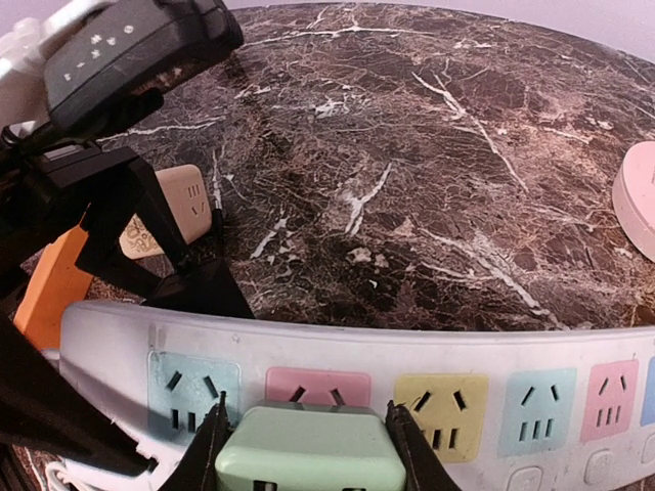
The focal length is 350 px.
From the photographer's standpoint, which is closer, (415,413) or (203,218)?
(415,413)

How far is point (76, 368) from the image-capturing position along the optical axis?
0.105m

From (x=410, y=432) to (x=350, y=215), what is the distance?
0.185 metres

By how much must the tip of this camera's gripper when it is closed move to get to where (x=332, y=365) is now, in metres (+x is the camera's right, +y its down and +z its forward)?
(0.004, -0.015, 0.011)

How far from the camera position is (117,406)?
0.335ft

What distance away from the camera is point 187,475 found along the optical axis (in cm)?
6.0

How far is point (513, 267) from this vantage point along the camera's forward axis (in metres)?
0.200

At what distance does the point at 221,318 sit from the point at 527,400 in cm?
11.0

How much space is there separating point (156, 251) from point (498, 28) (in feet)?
1.420

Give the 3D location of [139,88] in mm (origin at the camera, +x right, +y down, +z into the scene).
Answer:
(-46, -40, 76)

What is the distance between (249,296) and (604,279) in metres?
0.244

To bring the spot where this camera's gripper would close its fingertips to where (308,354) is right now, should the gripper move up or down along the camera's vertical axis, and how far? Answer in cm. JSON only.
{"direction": "up", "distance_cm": 1.8}

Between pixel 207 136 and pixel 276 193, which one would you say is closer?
pixel 276 193

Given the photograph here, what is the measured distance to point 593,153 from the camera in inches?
8.65

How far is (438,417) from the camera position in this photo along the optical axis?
0.330ft

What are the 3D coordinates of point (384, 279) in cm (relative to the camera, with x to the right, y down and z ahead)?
(4.2, 2.1, 22.0)

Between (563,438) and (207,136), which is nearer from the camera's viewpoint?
(563,438)

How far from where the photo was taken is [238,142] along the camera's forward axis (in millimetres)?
323

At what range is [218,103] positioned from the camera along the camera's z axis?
1.209ft

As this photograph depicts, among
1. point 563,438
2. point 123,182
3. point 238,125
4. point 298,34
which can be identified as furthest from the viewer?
point 298,34

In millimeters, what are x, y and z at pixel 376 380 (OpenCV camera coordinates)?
(18, 42, 103)

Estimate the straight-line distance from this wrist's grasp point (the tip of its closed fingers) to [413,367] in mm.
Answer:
34

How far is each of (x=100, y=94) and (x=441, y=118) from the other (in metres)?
0.269

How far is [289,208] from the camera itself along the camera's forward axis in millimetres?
267

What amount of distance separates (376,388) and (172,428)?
69 mm

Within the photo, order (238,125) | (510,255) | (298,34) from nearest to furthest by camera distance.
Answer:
(510,255) < (238,125) < (298,34)

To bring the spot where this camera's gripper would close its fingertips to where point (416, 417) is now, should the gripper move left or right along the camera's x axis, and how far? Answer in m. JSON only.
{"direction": "right", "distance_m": 0.031}
